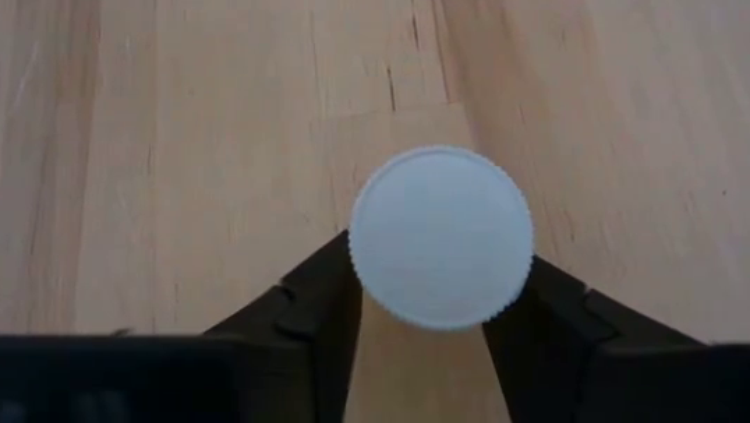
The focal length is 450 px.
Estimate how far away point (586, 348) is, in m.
0.060
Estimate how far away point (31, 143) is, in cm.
13.5
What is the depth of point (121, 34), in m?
0.145
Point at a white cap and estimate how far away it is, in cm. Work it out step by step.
Position in the image: (442, 228)
Edges: (350, 238), (531, 238)
Apparent size = 531 − 350 = 181 px
Real size ≈ 2.6 cm
Depth = focal length × real size / apparent size = 450 × 2.6 / 181 = 6.5 cm
